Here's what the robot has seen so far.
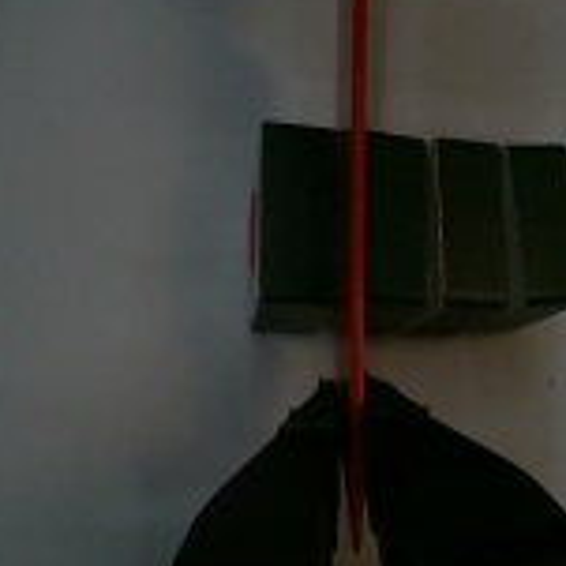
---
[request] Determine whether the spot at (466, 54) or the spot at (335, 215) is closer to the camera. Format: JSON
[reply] {"estimate": "spot at (335, 215)"}
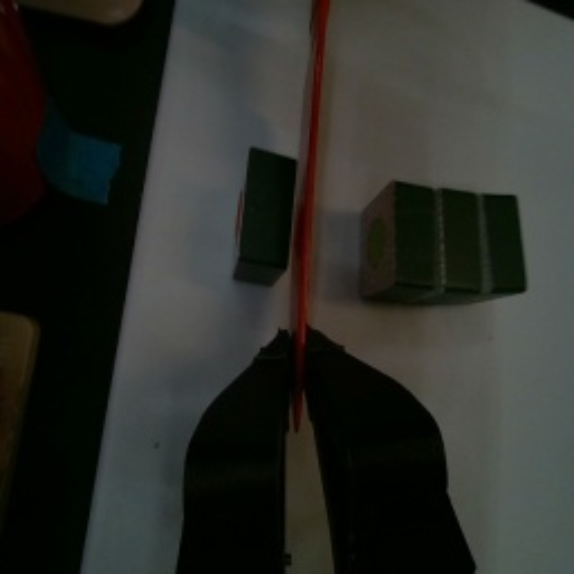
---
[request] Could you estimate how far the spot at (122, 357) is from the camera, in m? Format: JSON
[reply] {"estimate_m": 0.144}
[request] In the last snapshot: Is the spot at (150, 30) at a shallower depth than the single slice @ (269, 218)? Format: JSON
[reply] {"estimate": false}
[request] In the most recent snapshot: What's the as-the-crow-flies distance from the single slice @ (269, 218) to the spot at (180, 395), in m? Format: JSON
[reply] {"estimate_m": 0.068}
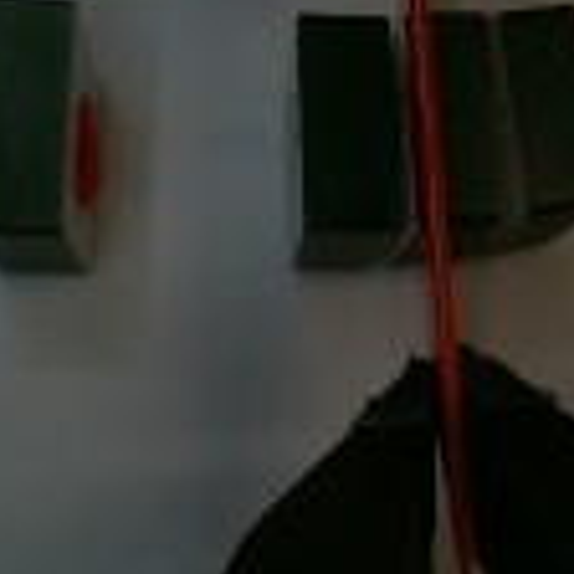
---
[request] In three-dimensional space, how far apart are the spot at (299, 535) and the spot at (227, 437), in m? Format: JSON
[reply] {"estimate_m": 0.097}
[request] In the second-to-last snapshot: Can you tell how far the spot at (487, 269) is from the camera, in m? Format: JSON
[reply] {"estimate_m": 0.138}
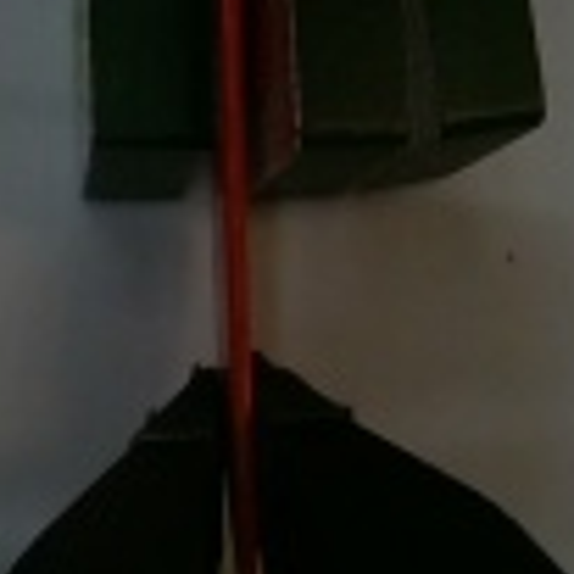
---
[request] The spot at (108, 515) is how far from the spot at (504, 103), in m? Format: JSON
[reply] {"estimate_m": 0.079}
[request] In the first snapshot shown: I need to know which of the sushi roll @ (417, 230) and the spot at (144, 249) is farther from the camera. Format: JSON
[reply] {"estimate": "spot at (144, 249)"}
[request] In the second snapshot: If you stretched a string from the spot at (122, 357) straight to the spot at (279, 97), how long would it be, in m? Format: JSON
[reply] {"estimate_m": 0.117}
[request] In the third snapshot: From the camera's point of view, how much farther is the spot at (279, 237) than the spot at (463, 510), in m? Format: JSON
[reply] {"estimate_m": 0.074}
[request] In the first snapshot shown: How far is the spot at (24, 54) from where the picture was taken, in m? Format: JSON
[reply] {"estimate_m": 0.182}
